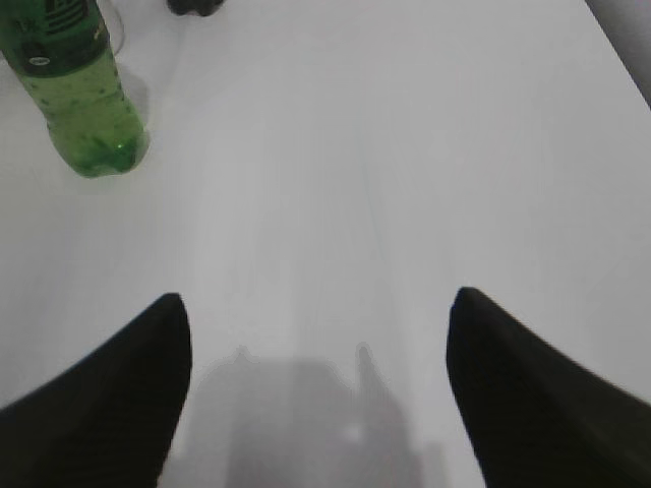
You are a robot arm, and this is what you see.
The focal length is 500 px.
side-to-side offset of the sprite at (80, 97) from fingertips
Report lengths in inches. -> 5.6 in to the left.
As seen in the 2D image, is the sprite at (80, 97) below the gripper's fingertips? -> No.
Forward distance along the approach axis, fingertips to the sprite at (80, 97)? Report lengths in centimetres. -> About 21.3 cm along the axis.
